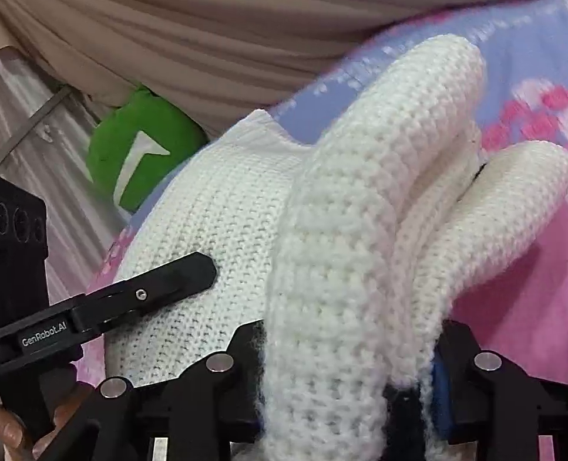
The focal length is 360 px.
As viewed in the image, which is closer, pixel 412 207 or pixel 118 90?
pixel 412 207

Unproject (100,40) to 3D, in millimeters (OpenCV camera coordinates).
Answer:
(-431, -401, 643)

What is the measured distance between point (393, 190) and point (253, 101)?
2.081ft

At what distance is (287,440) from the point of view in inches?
2.85

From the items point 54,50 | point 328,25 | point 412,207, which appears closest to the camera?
point 412,207

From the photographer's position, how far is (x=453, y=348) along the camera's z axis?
0.084 meters

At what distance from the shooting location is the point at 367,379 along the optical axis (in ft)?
0.242

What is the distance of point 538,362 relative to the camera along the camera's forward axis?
0.442ft

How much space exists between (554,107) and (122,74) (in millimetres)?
856

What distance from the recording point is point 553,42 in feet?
0.696

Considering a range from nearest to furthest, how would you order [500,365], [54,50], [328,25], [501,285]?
[500,365]
[501,285]
[328,25]
[54,50]

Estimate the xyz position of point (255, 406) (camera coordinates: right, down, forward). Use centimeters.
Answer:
(-0.8, 4.1, 7.6)

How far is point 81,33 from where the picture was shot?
2.091ft

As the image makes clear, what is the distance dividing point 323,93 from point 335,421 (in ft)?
1.318

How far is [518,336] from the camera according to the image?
15.0cm

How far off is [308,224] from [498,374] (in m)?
0.058

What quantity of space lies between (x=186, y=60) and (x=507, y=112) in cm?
59.7

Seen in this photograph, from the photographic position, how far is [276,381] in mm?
78

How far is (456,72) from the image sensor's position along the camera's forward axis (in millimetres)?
90

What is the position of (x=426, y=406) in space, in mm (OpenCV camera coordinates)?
(35, 47, 81)

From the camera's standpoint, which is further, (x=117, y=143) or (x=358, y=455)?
(x=117, y=143)

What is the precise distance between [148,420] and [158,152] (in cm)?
84.4
